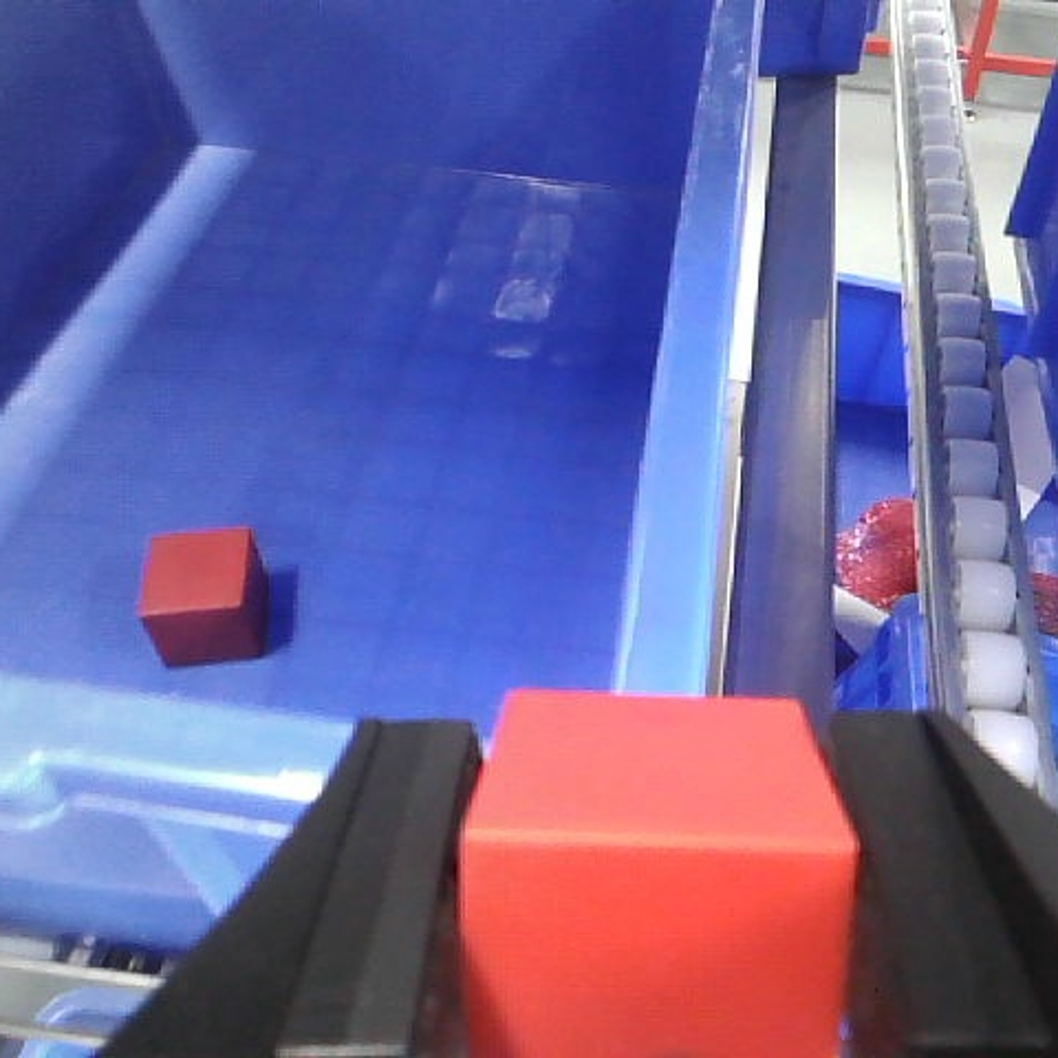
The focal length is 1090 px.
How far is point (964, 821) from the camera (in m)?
0.093
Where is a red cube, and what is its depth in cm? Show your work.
Location: (201, 607)
Edge pixels: (198, 532), (208, 662)
Apparent size = √((208 − 198)² + (662 − 532)²) = 130 px
Physical size ≈ 4.7 cm
Depth = focal length × physical size / apparent size = 1090 × 4.7 / 130 = 39.4 cm
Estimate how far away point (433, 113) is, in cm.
59.5
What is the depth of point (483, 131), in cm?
59.8
